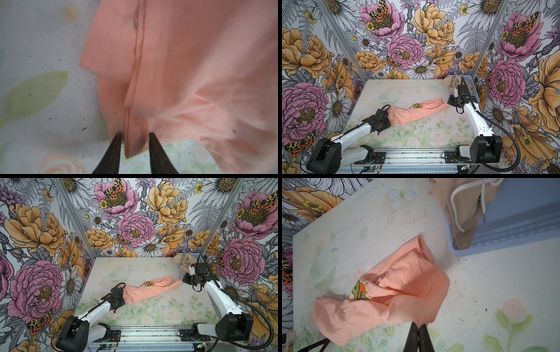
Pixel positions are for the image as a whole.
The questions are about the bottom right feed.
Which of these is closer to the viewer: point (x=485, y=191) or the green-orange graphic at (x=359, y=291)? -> point (x=485, y=191)
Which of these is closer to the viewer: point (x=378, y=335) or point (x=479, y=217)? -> point (x=479, y=217)
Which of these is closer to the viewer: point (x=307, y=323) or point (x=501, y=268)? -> point (x=501, y=268)
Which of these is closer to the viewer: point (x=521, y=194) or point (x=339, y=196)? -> point (x=521, y=194)
